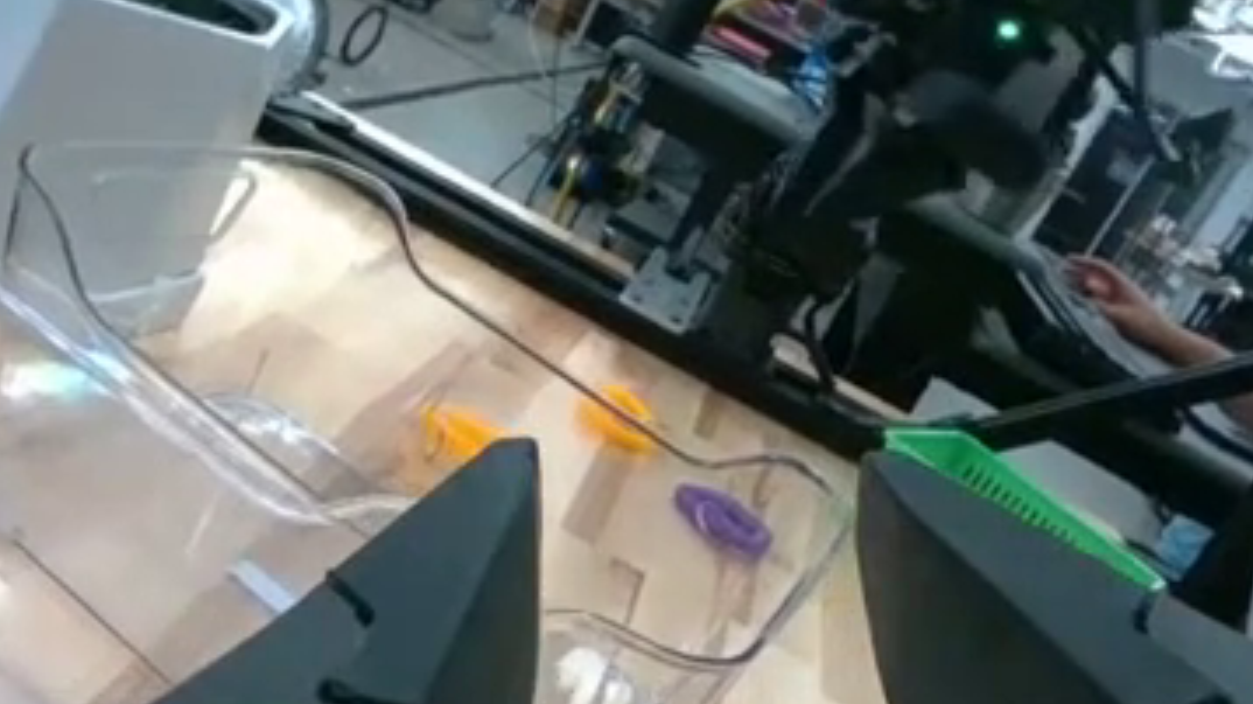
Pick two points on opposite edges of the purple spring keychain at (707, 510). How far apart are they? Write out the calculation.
Physical size ~ 4.6 cm
Edge pixels: (676, 489), (763, 548)
Size in pixels = sqrt((763 - 676)**2 + (548 - 489)**2) = 105 px
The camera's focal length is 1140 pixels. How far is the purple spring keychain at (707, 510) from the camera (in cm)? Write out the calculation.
Distance = focal length * physical size / size in pixels = 1140 * 4.6 / 105 = 49.9 cm
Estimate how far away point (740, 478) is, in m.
0.562
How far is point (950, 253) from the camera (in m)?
0.989
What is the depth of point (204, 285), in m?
0.451
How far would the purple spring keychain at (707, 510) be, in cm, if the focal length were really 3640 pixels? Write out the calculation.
Distance = focal length * physical size / size in pixels = 3640 * 4.6 / 105 = 159.5 cm
